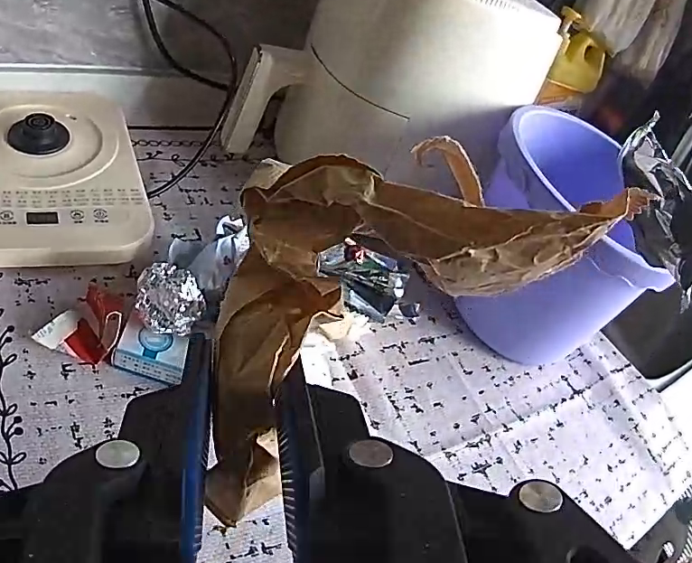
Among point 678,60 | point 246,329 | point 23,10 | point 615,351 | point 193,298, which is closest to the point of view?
point 246,329

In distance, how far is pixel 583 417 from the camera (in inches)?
18.65

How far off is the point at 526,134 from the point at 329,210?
40.0cm

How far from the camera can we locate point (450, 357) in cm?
46.5

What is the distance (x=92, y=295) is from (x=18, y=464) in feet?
0.429

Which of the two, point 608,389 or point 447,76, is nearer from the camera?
point 447,76

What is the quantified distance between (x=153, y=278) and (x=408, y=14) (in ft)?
0.882

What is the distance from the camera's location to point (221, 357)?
119 millimetres

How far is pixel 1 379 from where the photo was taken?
0.959ft

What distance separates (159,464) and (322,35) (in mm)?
461

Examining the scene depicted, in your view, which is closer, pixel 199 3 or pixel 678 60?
pixel 199 3

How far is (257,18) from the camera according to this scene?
0.541 metres

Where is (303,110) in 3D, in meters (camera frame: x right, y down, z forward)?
(-0.036, -0.157, 0.496)

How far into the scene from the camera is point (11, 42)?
0.425 m

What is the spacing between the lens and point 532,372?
1.614 ft

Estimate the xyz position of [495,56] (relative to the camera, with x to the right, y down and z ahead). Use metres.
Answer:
(0.127, -0.175, 0.414)

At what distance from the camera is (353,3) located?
1.373 feet

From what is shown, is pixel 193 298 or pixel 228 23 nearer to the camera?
pixel 193 298

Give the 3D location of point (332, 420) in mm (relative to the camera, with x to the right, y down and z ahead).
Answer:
(-2, 24, 94)

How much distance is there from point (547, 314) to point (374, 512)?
15.46 inches

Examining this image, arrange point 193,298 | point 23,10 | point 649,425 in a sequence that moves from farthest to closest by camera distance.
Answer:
point 649,425
point 23,10
point 193,298

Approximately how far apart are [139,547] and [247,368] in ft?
0.182

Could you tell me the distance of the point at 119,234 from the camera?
0.379 meters
